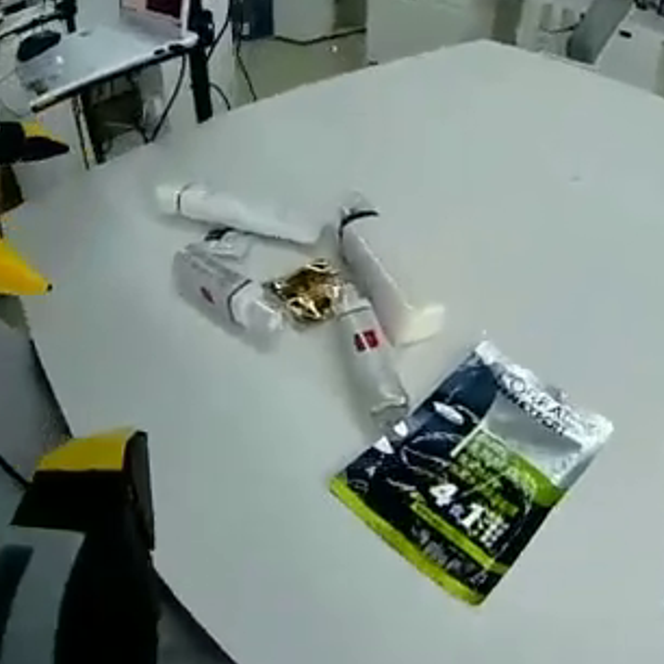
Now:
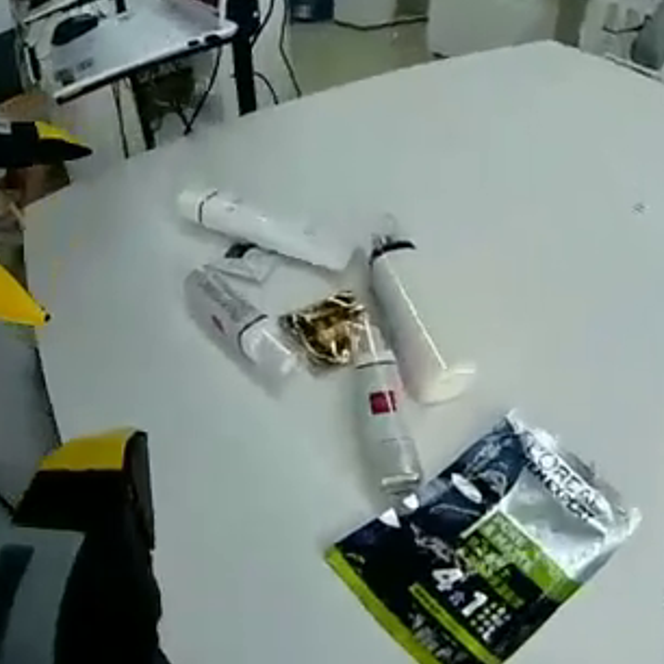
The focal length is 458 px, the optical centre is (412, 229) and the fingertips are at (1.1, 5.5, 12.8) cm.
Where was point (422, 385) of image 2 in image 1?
[397, 329]
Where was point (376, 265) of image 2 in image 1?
[345, 234]
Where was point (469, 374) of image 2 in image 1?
[439, 315]
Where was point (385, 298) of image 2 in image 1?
[355, 260]
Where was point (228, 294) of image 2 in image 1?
[214, 267]
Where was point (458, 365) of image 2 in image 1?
[428, 308]
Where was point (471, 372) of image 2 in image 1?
[441, 313]
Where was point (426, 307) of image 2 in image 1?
[393, 263]
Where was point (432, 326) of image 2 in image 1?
[400, 278]
